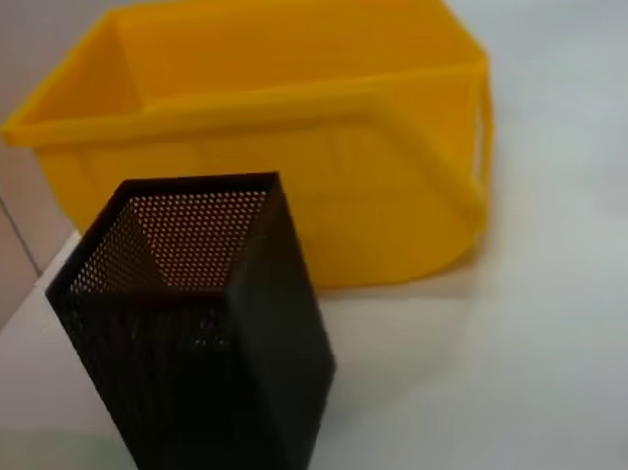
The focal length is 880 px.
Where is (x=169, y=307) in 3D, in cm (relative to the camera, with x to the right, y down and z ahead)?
(-4.9, 2.5, 30.0)

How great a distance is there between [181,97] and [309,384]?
0.232m

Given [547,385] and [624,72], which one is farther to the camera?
[624,72]

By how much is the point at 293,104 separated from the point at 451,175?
76 mm

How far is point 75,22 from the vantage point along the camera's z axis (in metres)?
0.570

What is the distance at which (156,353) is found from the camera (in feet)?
1.044

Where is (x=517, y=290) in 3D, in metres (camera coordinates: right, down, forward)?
(0.097, 0.026, 0.421)

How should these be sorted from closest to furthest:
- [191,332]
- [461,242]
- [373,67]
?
[191,332] < [461,242] < [373,67]

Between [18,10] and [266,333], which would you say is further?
[18,10]

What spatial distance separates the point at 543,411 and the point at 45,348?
0.850ft

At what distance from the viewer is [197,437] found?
0.345 m

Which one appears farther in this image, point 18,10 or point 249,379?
point 18,10

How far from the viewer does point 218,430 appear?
339mm

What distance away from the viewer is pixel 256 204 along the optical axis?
0.352 meters

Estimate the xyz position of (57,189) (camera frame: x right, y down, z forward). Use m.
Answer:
(-0.126, -0.022, 0.432)

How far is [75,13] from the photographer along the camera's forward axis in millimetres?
571

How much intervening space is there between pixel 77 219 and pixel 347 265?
13.8 cm

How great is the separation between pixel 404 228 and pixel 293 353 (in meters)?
0.094

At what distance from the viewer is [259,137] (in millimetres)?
390

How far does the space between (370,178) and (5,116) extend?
0.229 meters

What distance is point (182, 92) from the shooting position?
0.528 meters

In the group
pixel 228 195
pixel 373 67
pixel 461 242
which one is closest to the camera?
pixel 228 195

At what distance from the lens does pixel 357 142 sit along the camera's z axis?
0.383 metres
